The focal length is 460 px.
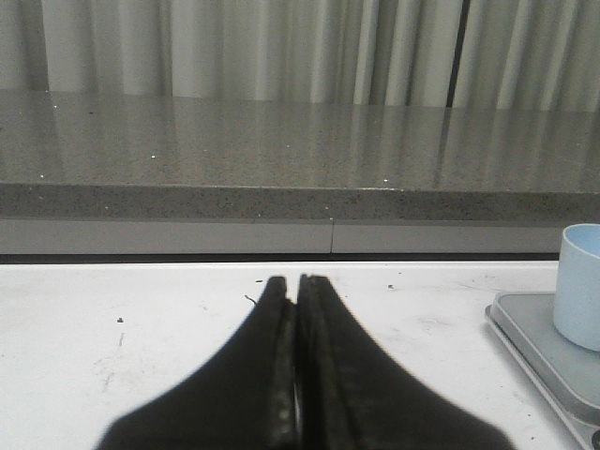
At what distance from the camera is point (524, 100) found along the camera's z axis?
3.934 feet

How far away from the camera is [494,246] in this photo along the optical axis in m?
0.588

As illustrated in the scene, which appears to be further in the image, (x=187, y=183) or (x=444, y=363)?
(x=187, y=183)

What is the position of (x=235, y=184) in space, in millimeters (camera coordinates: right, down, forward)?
(-73, -22, 518)

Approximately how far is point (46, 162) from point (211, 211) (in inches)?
8.41

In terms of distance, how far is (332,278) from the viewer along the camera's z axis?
522 mm

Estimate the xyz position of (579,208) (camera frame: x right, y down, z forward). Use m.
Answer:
(0.339, 0.005, 0.564)

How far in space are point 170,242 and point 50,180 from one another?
0.467 feet

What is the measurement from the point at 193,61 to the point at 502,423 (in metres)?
0.935

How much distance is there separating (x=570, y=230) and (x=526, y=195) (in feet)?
0.586

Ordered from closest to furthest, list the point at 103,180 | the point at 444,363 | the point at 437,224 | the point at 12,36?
the point at 444,363
the point at 103,180
the point at 437,224
the point at 12,36

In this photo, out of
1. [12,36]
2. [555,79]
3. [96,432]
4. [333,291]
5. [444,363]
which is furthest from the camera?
[555,79]

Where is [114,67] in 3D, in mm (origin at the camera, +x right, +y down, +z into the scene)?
(-414, -305, 1030)

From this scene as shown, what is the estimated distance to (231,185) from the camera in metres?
0.514

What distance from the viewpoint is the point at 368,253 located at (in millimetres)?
576

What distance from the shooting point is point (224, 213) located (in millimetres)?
523

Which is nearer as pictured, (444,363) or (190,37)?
(444,363)

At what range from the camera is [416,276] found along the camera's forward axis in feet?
1.764

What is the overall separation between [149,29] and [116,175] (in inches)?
23.98

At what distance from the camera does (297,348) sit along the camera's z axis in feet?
0.338

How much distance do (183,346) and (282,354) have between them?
1.132 ft

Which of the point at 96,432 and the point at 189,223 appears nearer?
the point at 96,432

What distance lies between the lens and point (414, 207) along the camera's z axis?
1.774ft
